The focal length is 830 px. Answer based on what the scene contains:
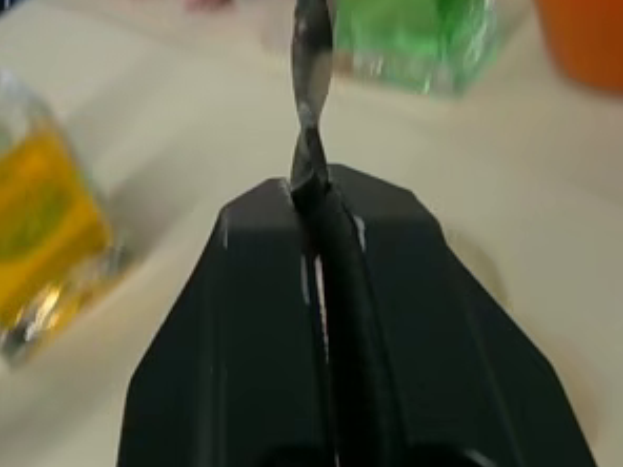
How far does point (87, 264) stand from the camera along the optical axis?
0.409 m

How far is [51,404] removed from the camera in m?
0.388

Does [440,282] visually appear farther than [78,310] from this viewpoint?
No

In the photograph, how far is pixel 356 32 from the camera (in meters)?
0.458

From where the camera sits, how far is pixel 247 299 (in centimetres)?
6.8

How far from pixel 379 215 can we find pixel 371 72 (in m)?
0.404

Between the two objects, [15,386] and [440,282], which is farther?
[15,386]

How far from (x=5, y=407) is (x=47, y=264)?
7.1cm

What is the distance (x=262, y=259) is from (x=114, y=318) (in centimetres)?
35.9

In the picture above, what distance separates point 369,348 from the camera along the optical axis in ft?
0.219

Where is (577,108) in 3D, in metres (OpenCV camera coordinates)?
(0.131, -0.063, 0.421)

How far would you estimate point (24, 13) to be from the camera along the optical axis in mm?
747

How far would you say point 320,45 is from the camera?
9.7 cm

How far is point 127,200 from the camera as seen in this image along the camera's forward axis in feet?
1.562

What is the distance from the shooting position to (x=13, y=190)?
0.369 metres

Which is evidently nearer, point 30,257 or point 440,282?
point 440,282

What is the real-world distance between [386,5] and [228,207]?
375mm

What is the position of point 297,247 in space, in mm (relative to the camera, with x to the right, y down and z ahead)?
(-1, 1, 73)

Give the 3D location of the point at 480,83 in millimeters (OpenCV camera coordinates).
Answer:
(92, -83, 457)
